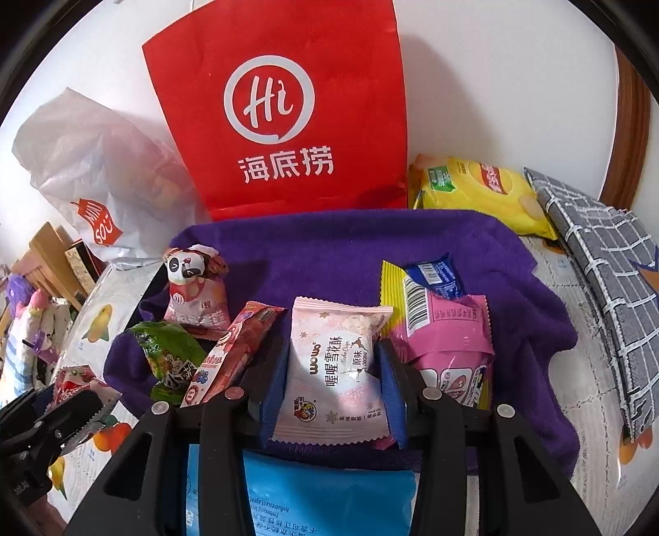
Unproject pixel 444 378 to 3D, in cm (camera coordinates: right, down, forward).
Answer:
(4.8, 4.3, 9.8)

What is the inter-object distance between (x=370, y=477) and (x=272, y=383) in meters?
0.057

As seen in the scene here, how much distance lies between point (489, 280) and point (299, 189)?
0.608 ft

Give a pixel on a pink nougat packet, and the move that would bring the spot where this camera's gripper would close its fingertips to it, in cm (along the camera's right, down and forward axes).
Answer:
(334, 367), offset (-0.1, 0.0, -2.5)

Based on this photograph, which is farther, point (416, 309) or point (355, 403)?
point (416, 309)

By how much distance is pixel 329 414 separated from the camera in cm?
9.6

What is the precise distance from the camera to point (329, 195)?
23.0 cm

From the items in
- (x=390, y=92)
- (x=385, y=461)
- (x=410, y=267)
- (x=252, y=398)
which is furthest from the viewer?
(x=410, y=267)

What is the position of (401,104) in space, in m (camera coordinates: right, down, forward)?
(0.051, -0.135, 0.156)

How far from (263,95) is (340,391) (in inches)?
8.59

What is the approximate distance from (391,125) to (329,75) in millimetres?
63

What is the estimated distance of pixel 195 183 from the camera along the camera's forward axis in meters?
0.237

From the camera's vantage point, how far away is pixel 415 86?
0.235 m

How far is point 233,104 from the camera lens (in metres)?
0.169

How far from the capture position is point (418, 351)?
108 millimetres

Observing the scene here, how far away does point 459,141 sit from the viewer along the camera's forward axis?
277 millimetres

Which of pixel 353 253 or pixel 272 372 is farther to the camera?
pixel 353 253

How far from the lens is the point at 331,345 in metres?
0.109
